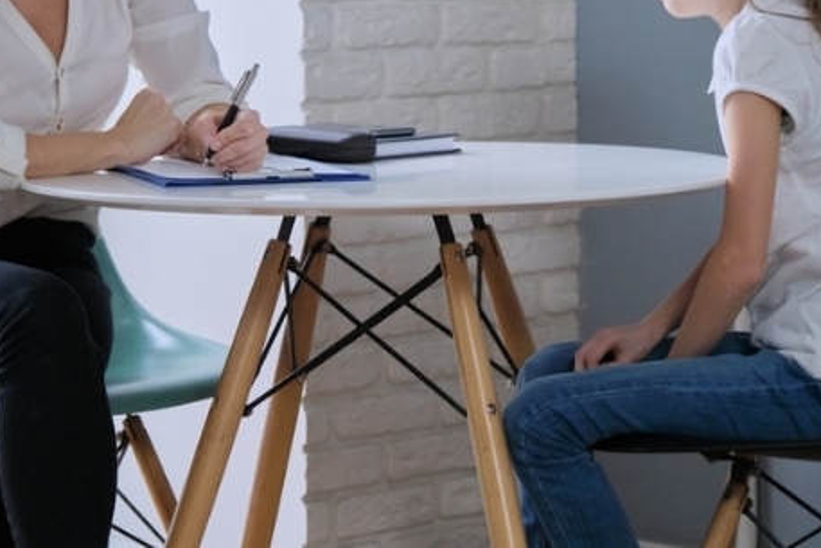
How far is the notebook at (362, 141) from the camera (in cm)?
431.1
